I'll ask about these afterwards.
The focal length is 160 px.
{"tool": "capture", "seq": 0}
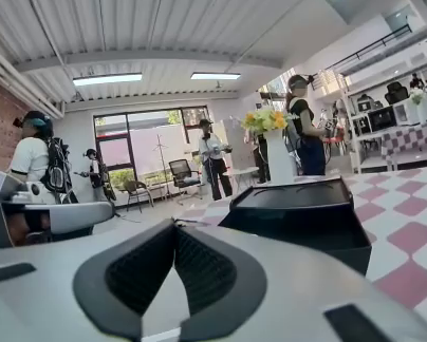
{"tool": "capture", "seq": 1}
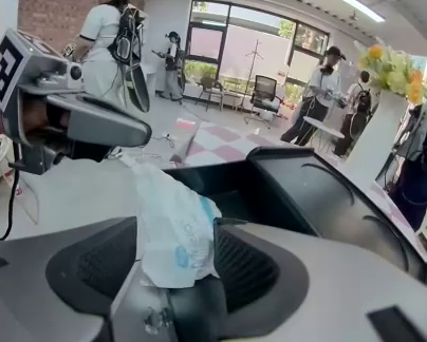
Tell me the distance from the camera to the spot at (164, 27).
279 cm
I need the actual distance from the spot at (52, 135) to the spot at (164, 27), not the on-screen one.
445 cm
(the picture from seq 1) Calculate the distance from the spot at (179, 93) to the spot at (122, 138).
370 cm
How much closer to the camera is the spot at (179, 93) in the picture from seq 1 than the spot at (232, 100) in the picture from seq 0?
174 cm
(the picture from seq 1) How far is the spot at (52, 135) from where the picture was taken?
12 cm
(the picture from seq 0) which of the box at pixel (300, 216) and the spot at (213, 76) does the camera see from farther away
the spot at (213, 76)
